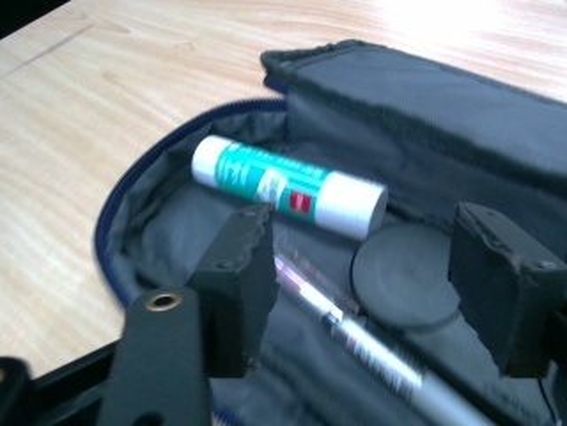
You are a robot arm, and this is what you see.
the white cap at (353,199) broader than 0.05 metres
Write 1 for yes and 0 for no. 0
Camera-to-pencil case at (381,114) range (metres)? 0.170 metres.
